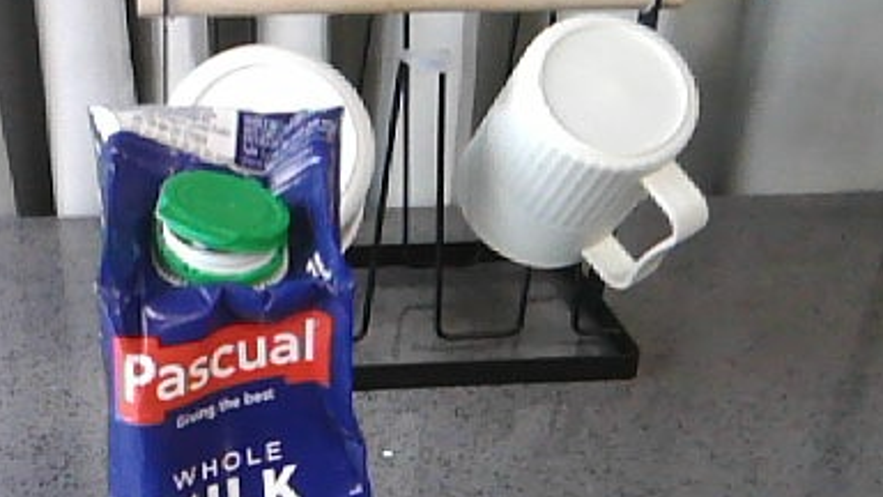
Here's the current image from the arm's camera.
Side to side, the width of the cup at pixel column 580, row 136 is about 0.10 m.
